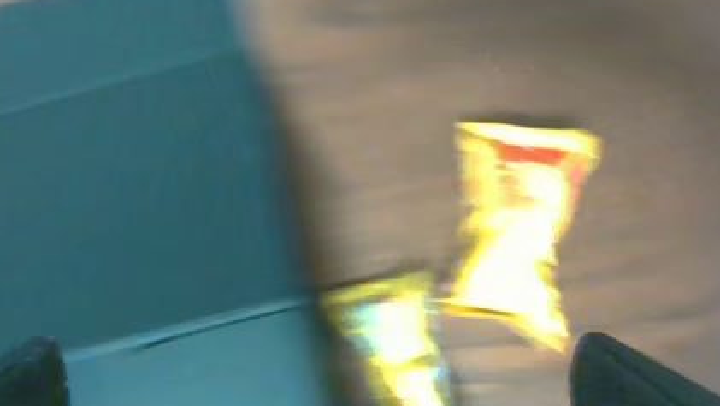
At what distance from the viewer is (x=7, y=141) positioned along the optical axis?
12.98 inches

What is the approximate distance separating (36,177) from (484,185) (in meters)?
0.27

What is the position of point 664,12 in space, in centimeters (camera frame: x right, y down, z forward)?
(18.8, -11.8, 35.5)

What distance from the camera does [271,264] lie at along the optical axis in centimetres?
26.4

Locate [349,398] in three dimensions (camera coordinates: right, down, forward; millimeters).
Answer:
(-7, 114, 330)

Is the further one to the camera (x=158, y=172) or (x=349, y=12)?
(x=349, y=12)

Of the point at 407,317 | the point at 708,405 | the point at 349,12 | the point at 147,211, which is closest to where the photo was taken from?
the point at 708,405

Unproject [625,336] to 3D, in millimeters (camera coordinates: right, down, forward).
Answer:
(151, 76, 336)

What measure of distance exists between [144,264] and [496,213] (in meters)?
0.20

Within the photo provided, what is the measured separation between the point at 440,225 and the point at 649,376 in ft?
0.86

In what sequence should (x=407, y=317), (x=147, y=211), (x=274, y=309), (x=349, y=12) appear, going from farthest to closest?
(x=349, y=12)
(x=407, y=317)
(x=147, y=211)
(x=274, y=309)

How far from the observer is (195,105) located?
326 mm

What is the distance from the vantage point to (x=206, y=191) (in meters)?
0.29

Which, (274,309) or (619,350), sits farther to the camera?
(274,309)

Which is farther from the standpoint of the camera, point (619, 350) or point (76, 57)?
point (76, 57)

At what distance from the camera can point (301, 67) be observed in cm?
35.1

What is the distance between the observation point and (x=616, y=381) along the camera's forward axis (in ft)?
0.28

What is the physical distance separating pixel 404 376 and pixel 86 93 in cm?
26.2

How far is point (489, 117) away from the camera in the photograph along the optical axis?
1.142 feet

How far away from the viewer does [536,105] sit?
1.145 feet

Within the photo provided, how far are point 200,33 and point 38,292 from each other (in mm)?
185

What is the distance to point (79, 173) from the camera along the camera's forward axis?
30.8cm

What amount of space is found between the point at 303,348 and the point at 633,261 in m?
0.20
